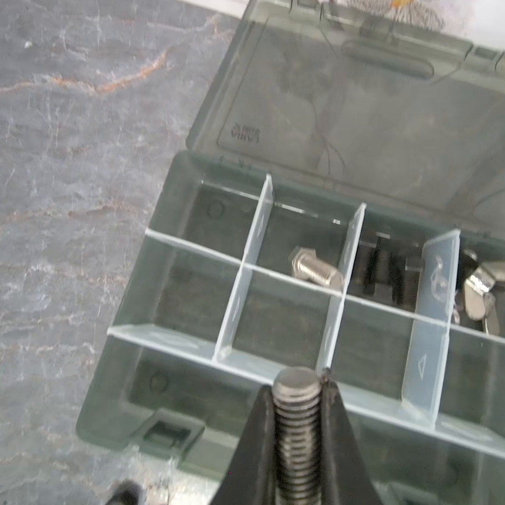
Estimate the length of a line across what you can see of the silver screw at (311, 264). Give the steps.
Real span ≈ 4.0 cm
Endpoints: (289, 258), (341, 274)
Span in the image = √((341 - 289)² + (274 - 258)²) = 54 px
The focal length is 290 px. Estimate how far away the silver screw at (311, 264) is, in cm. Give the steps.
Distance = focal length · real span / span in the image = 290 · 4.0 / 54 = 21.5 cm
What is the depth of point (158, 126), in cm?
28.1
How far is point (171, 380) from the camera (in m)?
0.236
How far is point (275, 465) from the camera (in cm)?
6.5
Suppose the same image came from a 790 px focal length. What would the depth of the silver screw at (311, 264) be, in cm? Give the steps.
Distance = focal length · real span / span in the image = 790 · 4.0 / 54 = 58.5 cm
